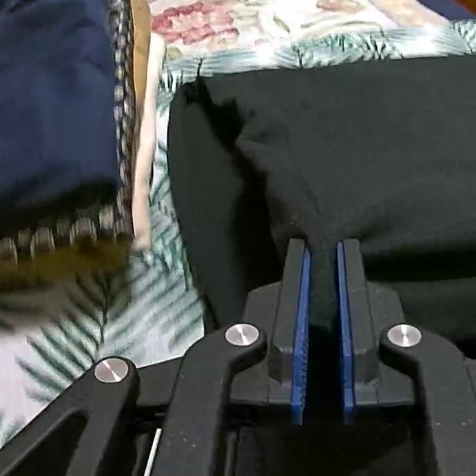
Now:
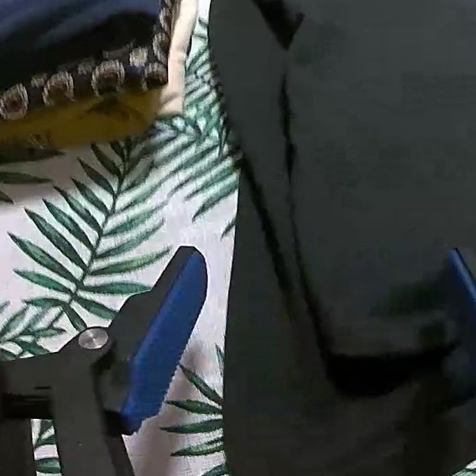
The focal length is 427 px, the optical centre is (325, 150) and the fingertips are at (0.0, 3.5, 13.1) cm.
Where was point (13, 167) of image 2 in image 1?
[10, 296]
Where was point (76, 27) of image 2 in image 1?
[48, 193]
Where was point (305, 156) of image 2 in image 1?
[258, 284]
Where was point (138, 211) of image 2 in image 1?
[123, 342]
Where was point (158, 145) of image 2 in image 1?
[133, 279]
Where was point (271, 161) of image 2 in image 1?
[226, 294]
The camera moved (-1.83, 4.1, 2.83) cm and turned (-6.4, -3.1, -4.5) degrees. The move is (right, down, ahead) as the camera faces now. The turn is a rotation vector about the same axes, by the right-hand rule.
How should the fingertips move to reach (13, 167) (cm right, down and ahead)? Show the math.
Same point in image 1: (10, 296)
Lens distortion: too large to triangulate
Depth by eye ≈ 17.8 cm
Right of the camera ≈ -16.2 cm
Down from the camera ≈ 0.9 cm
From the fingertips = (right, down, depth) − fingertips = (-16.2, 0.9, 17.8) − (0.0, 3.5, 13.1) = (-16.2, -2.6, 4.7) cm
Between the fingers? no
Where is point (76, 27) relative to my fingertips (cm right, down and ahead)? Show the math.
Same point in image 1: (48, 193)
Lens distortion: too large to triangulate
Depth by eye ≈ 14.7 cm
Right of the camera ≈ -10.1 cm
Down from the camera ≈ -5.0 cm
From the fingertips = (right, down, depth) − fingertips = (-10.1, -5.0, 14.7) − (0.0, 3.5, 13.1) = (-10.1, -8.5, 1.6) cm
Between the fingers? no
